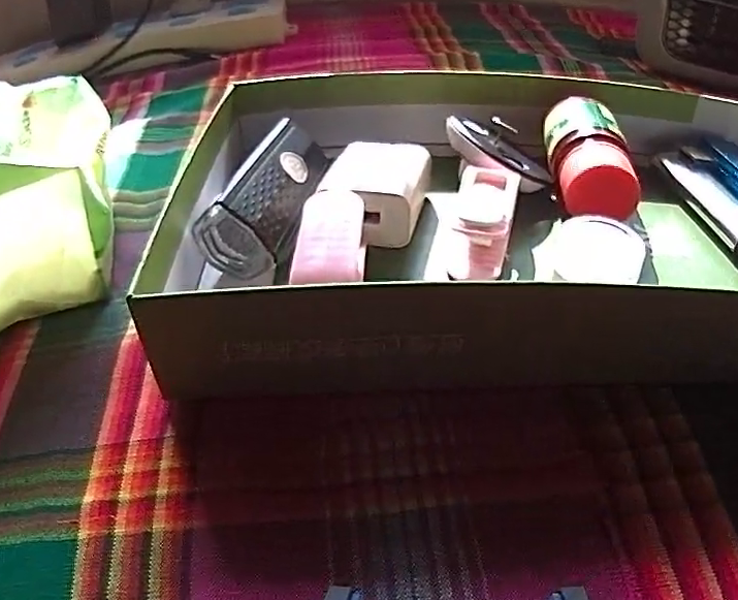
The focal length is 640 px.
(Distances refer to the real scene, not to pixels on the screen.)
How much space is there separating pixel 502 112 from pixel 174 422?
184 millimetres

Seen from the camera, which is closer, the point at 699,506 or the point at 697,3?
the point at 699,506

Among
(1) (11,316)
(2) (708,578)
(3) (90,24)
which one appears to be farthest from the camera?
(3) (90,24)

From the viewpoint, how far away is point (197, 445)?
0.509 ft

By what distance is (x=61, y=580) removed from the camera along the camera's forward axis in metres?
0.127

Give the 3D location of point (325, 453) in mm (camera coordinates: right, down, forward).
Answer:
(-11, 37, 152)

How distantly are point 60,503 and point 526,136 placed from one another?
0.743ft

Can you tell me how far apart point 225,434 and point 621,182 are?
15.2cm

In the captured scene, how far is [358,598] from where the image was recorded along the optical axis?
108mm

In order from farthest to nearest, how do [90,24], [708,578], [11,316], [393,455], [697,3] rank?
1. [90,24]
2. [697,3]
3. [11,316]
4. [393,455]
5. [708,578]

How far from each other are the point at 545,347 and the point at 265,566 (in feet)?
0.277

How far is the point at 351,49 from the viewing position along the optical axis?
0.397 metres

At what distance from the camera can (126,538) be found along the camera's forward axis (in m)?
0.135

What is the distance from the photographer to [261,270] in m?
0.198

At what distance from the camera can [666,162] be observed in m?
0.247

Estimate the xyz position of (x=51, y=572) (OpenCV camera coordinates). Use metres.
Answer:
(-0.079, 0.060, 0.129)

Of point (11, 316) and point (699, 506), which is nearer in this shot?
point (699, 506)

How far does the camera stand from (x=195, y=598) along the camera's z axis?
123 millimetres

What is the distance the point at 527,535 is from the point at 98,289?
0.510 feet

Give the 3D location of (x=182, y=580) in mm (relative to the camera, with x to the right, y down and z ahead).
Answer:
(-43, 60, 127)

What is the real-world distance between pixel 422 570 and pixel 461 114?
7.71 inches

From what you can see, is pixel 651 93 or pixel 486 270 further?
pixel 651 93

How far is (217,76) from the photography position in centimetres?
36.5
